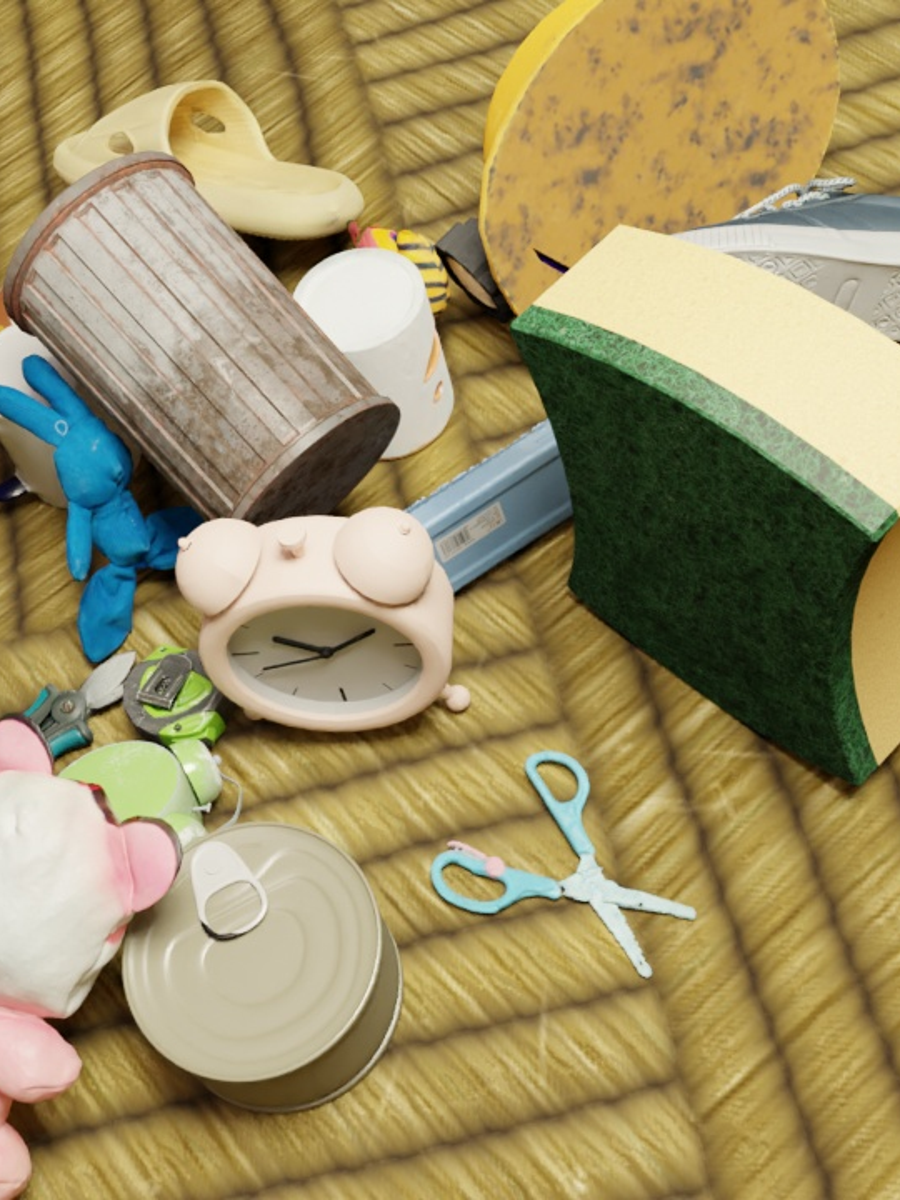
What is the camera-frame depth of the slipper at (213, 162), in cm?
104.6
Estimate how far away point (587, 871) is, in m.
0.78
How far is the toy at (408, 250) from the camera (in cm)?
96.8
